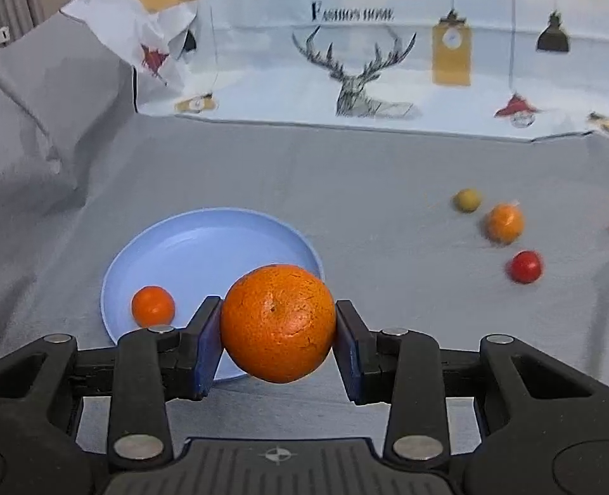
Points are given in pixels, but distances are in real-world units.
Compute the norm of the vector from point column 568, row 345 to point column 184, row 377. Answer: Roughly 0.377 m
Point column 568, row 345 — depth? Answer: Roughly 0.364 m
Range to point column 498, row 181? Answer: Roughly 0.527 m
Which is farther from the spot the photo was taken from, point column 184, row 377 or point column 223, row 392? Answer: Point column 223, row 392
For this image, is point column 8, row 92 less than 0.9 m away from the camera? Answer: Yes
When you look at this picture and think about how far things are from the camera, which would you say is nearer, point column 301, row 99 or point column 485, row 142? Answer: Point column 485, row 142
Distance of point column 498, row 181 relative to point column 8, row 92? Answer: Roughly 0.561 m
